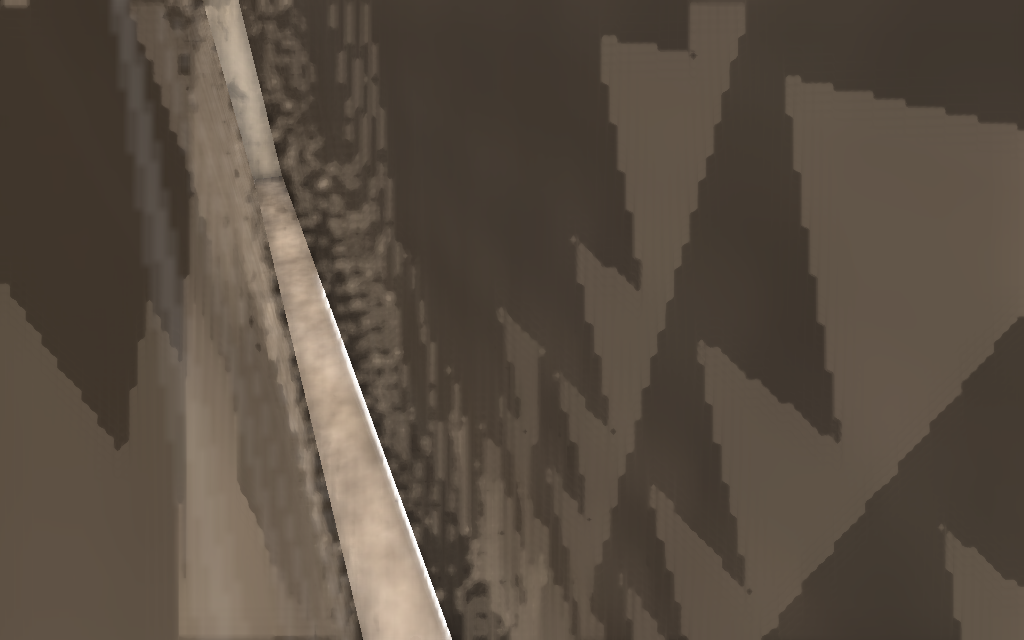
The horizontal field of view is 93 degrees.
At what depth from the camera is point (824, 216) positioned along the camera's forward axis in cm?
7.2

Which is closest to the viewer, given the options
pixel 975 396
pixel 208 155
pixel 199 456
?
pixel 975 396

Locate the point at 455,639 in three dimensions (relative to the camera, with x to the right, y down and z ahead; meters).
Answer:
(-0.068, 0.384, 0.590)

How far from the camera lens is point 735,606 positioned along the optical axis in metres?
0.111

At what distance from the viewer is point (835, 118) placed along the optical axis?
67mm

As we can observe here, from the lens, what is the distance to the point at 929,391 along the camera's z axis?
2.57 inches

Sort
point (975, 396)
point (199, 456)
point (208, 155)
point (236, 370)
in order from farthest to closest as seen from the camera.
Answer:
point (208, 155)
point (236, 370)
point (199, 456)
point (975, 396)

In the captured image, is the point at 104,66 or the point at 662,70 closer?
the point at 662,70

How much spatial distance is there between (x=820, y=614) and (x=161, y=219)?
18.2 cm

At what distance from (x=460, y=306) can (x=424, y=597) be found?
22.46 inches

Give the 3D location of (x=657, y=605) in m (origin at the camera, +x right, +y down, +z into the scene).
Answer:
(0.042, 0.083, 0.143)

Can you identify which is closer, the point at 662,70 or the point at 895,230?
the point at 895,230

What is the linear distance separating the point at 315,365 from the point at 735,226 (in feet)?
3.415

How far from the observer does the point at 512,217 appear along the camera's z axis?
0.165 metres

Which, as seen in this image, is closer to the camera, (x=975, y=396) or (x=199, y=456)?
(x=975, y=396)

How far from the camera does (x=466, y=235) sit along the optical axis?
0.210 meters

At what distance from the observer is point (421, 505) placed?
1.858 ft

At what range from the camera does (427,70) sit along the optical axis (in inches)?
8.00

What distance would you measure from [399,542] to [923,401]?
0.758 metres

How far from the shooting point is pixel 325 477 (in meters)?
0.803

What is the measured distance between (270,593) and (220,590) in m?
0.055

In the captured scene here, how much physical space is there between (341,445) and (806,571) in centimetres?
86.0

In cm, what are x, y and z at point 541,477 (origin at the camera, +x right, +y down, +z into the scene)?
(1.2, 6.4, 20.1)
